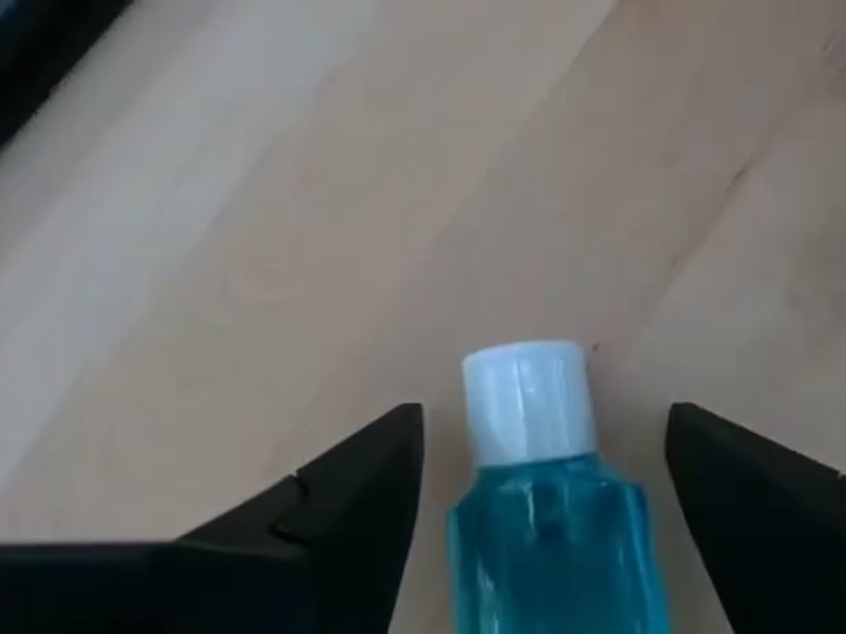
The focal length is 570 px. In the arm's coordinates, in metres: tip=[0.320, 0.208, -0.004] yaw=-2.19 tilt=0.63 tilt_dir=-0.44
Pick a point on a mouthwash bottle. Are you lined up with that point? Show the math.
Mouthwash bottle: at (554, 573)
Spot straight below the gripper: (543, 422)
Offset right in the picture: about 0.002 m
Offset up in the picture: about -0.025 m
Picture right, in the arm's axes = (cos(yaw), sin(yaw)) = (cos(-2.19), sin(-2.19)) = (-0.580, -0.814)
Picture up, in the arm's axes = (-sin(yaw), cos(yaw)) = (0.814, -0.580)
Move = offset right * picture right + offset up * picture up = 0.002 * (-0.580, -0.814) + (-0.025) * (0.814, -0.580) = (-0.022, 0.013) m
Goal = tip + move = (0.320, 0.208) + (-0.022, 0.013) = (0.298, 0.221) m
Length of the move = sqrt((-0.022)^2 + 0.013^2) = 0.026 m
Lined up (within 0.02 m)? 0.026 >= 0.02, so no
